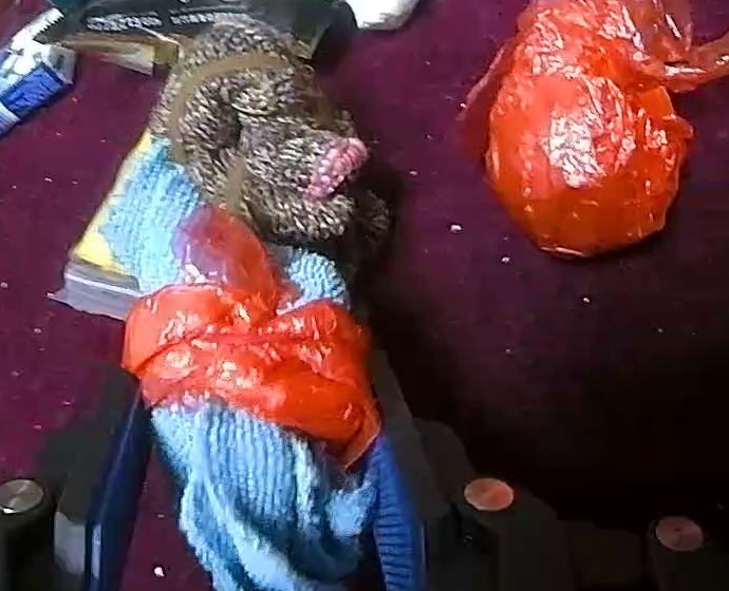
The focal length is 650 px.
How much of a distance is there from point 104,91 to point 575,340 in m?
0.24

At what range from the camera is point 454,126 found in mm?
177

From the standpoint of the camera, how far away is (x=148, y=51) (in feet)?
0.78

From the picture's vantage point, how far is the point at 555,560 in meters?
0.07

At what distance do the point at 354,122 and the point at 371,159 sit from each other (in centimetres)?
1.8

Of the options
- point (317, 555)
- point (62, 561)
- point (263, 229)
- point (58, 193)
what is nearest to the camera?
point (62, 561)

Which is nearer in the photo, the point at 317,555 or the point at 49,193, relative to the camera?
the point at 317,555

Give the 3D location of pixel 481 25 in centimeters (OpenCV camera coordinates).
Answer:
(3.9, -8.3, 19.1)

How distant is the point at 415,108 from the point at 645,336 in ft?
0.32

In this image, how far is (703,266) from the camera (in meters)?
0.13

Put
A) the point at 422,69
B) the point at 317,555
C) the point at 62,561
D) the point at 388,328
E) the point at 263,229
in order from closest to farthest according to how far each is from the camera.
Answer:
the point at 62,561 → the point at 317,555 → the point at 263,229 → the point at 388,328 → the point at 422,69

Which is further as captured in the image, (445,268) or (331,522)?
(445,268)

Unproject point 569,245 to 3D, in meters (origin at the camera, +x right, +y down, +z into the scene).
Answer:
(0.043, -0.009, 0.129)

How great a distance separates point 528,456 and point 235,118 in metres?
0.10

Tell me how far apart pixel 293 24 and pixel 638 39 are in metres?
0.12

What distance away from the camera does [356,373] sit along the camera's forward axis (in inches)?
4.17

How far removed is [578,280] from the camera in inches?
5.55

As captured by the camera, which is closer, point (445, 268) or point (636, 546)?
point (636, 546)

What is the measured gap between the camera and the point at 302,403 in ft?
0.32

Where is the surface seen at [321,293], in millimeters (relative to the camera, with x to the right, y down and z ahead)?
(-8, 0, 115)

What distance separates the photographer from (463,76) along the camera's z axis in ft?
0.60

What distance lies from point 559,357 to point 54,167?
0.23 m

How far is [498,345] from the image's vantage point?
0.14m
